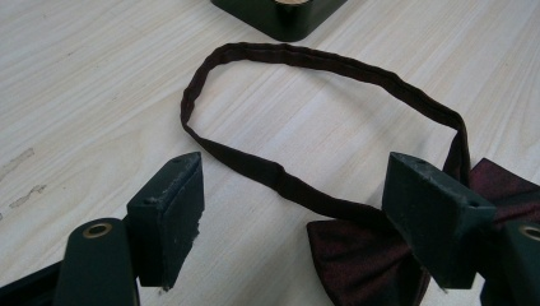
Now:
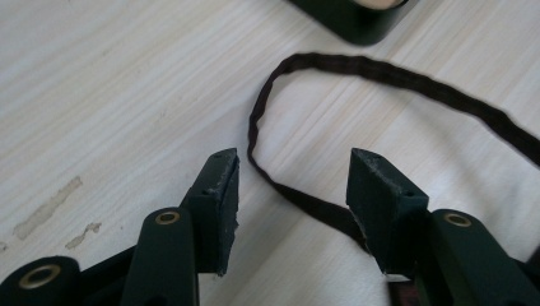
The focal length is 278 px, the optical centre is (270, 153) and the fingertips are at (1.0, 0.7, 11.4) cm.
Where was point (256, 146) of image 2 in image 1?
[193, 118]
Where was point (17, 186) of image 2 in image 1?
out of view
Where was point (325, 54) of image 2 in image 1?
[252, 43]
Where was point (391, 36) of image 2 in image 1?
[314, 34]
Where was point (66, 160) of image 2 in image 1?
[23, 135]
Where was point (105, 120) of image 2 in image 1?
[63, 103]
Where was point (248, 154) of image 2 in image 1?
[183, 124]
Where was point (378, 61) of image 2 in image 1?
[298, 46]
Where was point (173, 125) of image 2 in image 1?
[123, 105]
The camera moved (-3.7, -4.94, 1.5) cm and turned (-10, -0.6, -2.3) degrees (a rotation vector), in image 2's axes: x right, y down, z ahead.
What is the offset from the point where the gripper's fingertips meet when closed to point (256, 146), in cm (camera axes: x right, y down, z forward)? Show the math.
In image 1: (193, 118)
Lens distortion: small
Corrected for the turn = (193, 118) rotated by (10, 0.6, 2.3) degrees = (196, 64)
Shift in y = 64 - 146 = -82 px
Pixels from centre = 64 - 153 = -89 px
Depth = (focal length * move down - pixels from centre * move ahead) / shift = (278 * (-4.94) - (-89) * 1.5) / (-82) = (-1373.32 - (-133.5)) / (-82) = -1239.82 / (-82) = 15.1 cm
Right of the camera = (x - centre x) * depth / focal length = (256 - 270) * 15.1 / 278 = -0.8 cm
Down from the camera = (y - centre y) * depth / focal length = (146 - 153) * 15.1 / 278 = -0.4 cm
From the fingertips = (right, down, depth) - fingertips = (-0.8, -0.4, 15.1) - (1.0, 0.7, 11.4) = (-1.8, -1.1, 3.7) cm
Between the fingers? no
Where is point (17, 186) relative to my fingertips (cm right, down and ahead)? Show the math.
In image 1: out of view, so can't triangulate
Estimated depth: about 14.4 cm
Right of the camera: about -13.3 cm
Down from the camera: about 1.8 cm
From the fingertips = (right, down, depth) - fingertips = (-13.3, 1.8, 14.4) - (1.0, 0.7, 11.4) = (-14.3, 1.1, 3.0) cm
Between the fingers? no
